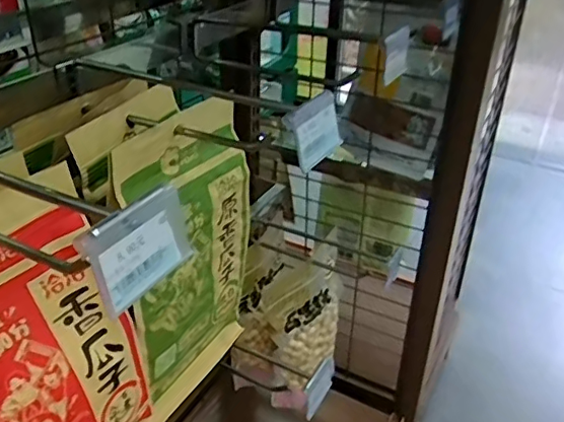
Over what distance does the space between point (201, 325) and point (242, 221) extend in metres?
0.095

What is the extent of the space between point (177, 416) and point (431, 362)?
2.061 feet

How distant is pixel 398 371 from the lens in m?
1.003

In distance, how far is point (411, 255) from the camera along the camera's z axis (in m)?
0.878

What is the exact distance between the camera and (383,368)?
3.345ft

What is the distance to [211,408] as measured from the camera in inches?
38.08

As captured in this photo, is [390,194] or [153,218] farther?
[390,194]

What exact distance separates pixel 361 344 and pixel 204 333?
1.859 ft

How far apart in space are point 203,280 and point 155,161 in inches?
4.71

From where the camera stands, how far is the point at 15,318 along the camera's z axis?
1.039ft

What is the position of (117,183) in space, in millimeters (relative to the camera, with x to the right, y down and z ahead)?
(-101, -17, 349)

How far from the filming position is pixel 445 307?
1.255 meters

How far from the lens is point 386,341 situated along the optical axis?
982 mm

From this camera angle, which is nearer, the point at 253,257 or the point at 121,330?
the point at 121,330

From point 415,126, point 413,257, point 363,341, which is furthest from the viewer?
point 363,341

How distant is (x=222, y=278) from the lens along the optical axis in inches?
19.31

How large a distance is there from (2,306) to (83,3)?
1.590 ft

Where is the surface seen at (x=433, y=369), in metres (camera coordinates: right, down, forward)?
(0.345, 0.361, 1.289)

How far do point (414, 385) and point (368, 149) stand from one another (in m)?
0.459

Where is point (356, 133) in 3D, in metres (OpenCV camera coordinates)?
(0.111, -0.116, 0.847)

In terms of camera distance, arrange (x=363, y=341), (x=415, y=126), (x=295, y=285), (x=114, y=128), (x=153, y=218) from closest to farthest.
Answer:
(x=153, y=218), (x=114, y=128), (x=295, y=285), (x=415, y=126), (x=363, y=341)

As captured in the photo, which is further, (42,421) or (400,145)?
(400,145)

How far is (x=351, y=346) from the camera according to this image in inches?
40.11
